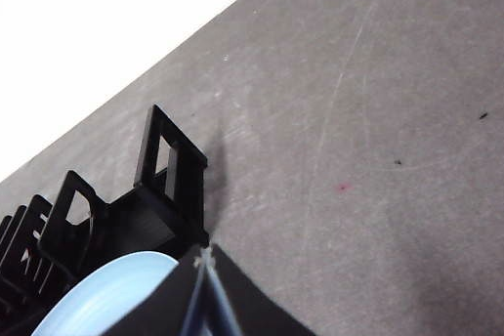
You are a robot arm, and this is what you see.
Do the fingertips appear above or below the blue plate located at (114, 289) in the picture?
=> above
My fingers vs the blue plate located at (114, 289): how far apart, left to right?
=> left by 7.2cm
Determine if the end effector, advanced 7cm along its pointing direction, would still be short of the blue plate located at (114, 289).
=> yes
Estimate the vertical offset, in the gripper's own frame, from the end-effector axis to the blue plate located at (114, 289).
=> down by 14.2cm
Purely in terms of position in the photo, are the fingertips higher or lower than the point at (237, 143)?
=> lower
